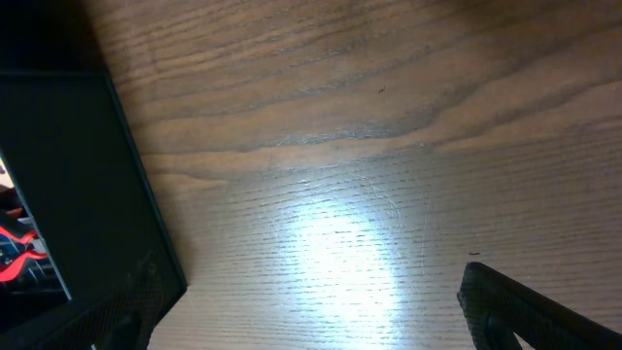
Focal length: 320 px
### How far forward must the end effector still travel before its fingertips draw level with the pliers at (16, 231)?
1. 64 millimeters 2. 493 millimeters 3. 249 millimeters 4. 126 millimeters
4. 126 millimeters

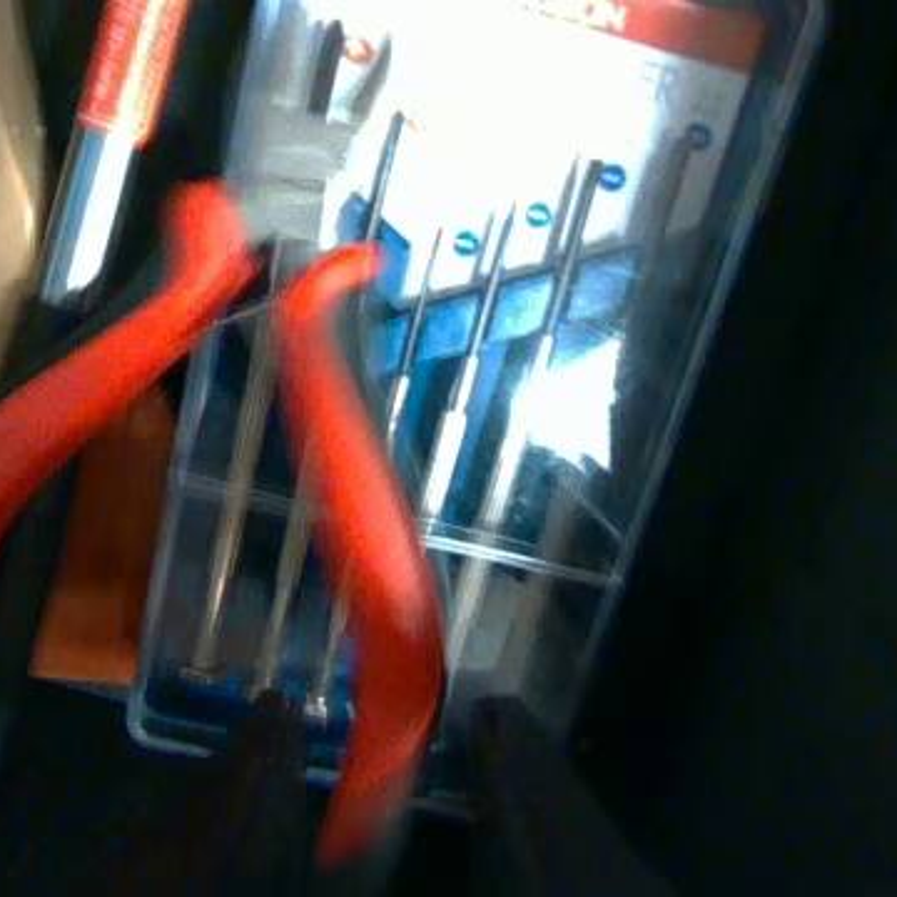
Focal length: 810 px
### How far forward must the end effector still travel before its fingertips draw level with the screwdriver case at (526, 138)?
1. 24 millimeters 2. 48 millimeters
2. 48 millimeters

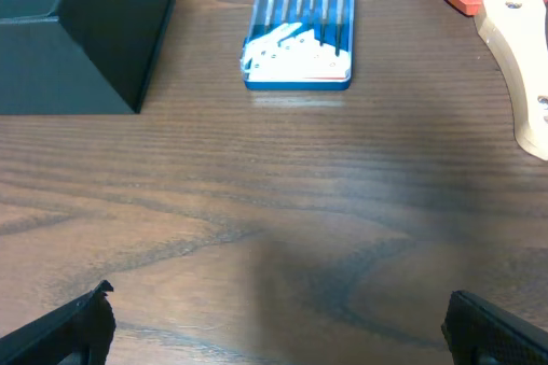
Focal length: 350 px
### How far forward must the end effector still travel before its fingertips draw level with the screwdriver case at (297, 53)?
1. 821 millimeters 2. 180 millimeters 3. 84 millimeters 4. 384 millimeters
2. 180 millimeters

